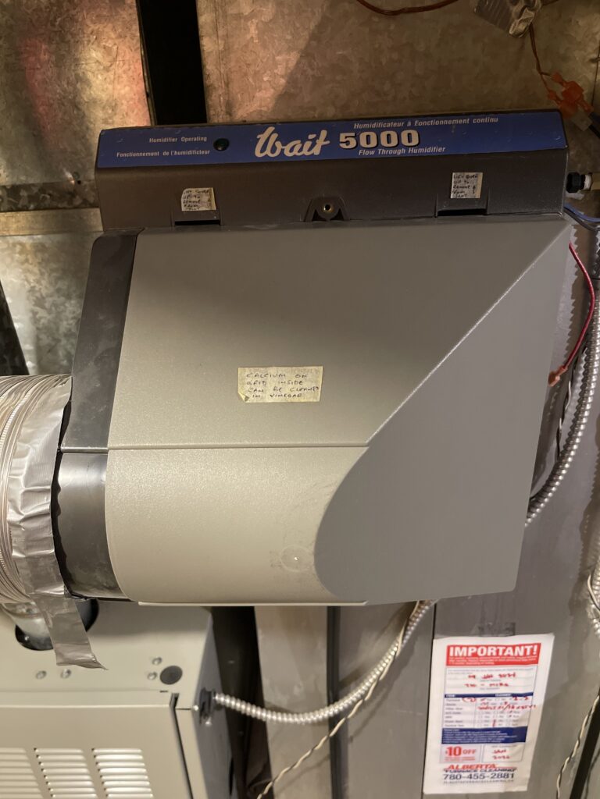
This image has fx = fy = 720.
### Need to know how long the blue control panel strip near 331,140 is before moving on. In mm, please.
330

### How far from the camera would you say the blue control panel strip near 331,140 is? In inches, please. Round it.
20

